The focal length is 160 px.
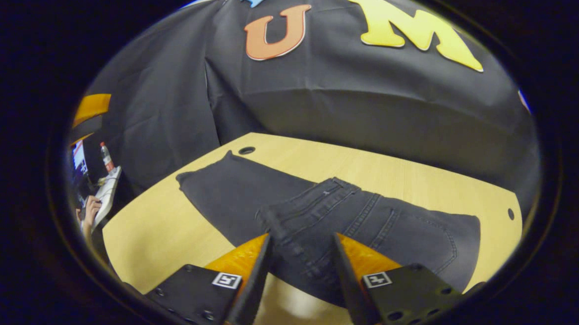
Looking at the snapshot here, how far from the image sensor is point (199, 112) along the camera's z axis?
2.545ft

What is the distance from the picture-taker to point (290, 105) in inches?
19.85

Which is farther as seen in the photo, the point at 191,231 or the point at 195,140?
the point at 195,140

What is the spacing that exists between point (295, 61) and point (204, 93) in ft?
2.024

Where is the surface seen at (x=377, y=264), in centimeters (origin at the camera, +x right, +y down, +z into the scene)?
(6.1, 8.1, 7.6)

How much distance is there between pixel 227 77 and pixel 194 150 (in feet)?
1.714

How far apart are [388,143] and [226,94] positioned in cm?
72.6

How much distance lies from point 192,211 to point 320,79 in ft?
1.632

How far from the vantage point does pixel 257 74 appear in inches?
19.72

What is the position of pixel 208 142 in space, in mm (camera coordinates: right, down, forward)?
(-494, -143, 878)

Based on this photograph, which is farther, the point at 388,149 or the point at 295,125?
the point at 295,125

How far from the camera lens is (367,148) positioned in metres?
0.448

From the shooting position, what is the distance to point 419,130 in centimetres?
31.8

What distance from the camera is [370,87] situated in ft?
1.090

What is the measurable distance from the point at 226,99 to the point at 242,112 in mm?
129

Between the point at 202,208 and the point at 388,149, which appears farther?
the point at 388,149

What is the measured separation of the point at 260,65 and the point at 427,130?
0.592 metres

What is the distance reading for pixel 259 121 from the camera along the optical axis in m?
0.647

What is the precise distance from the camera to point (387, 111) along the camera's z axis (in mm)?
343

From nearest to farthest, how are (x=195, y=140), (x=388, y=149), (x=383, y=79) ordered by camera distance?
(x=383, y=79), (x=388, y=149), (x=195, y=140)

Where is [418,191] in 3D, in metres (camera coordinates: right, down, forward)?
(0.275, 0.065, 0.251)

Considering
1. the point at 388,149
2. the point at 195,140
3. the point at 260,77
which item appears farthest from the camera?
the point at 195,140

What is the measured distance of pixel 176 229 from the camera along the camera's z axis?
22.3 cm
